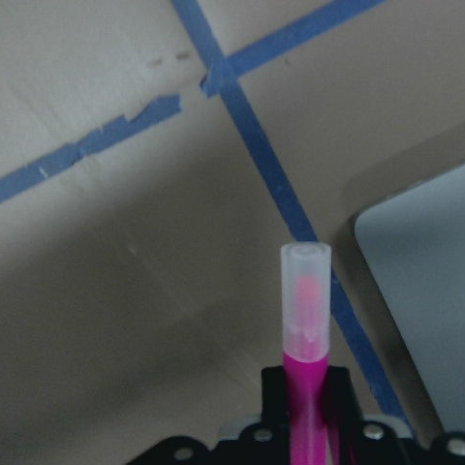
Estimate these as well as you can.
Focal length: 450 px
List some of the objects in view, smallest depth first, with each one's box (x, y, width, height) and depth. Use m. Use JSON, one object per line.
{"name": "blue tape", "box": [202, 0, 182, 96], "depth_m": 0.190}
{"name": "blue tape", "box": [172, 0, 235, 420], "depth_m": 0.199}

